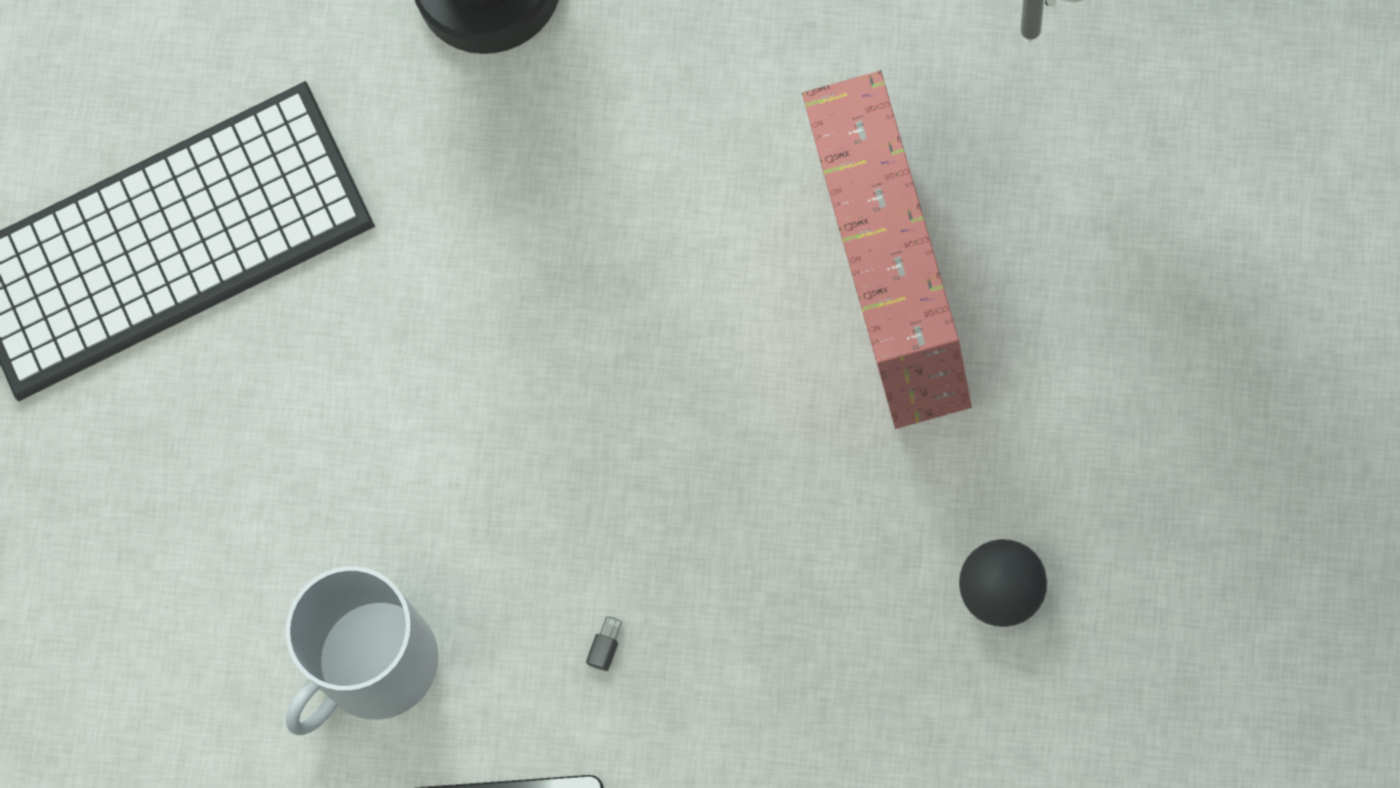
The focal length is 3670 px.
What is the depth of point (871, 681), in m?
2.641
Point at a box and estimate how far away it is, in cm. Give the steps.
Position in the image: (888, 249)
Opposite edges: (841, 81), (936, 417)
Size in pixels = sqrt((936 - 841)**2 + (417 - 81)**2) = 349 px
Real size ~ 25.9 cm
Distance from the camera = focal length * real size / size in pixels = 3670 * 25.9 / 349 = 272.4 cm
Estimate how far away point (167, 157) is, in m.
2.811
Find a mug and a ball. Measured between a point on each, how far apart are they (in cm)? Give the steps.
Mug: at (358, 648), depth ~ 269.2 cm
Ball: at (1003, 583), depth ~ 258.6 cm
Difference across the image ~ 46.7 cm
Depth difference = 269.2 - 258.6 = 10.6 cm
Distance = sqrt(difference across the image**2 + depth difference**2) = sqrt(46.7**2 + 10.6**2) = 47.9 cm
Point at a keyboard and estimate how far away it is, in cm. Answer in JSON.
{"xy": [172, 238], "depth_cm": 278.9}
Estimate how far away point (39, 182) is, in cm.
283.4
